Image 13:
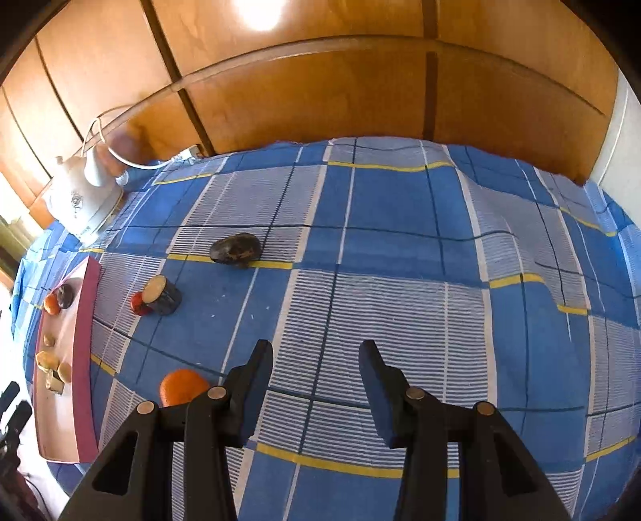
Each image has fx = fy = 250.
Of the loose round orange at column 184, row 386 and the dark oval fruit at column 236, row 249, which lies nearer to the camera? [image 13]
The loose round orange

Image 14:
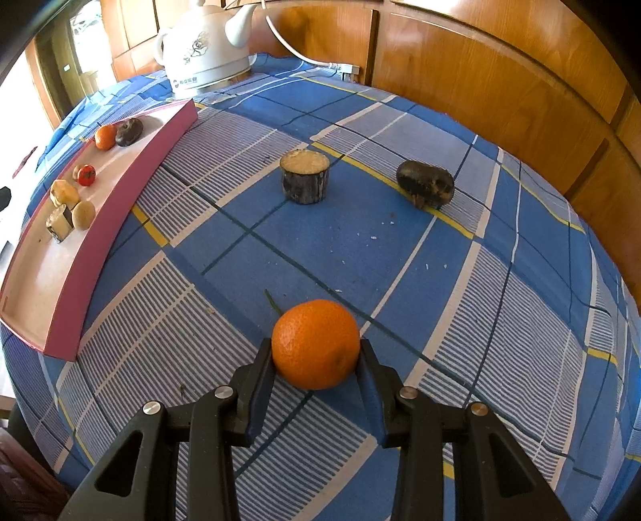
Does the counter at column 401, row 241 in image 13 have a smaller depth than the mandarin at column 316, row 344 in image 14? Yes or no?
No

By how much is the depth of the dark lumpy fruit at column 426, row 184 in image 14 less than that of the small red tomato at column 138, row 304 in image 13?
6.0 cm

